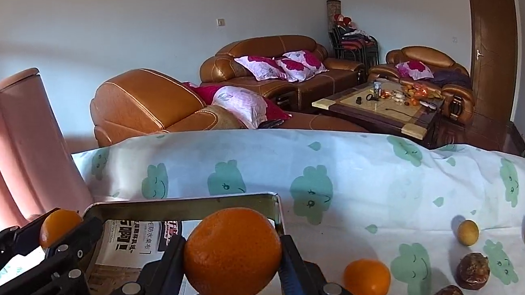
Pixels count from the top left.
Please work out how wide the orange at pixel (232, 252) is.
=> 4.3 cm
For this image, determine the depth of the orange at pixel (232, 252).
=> 9.4 cm
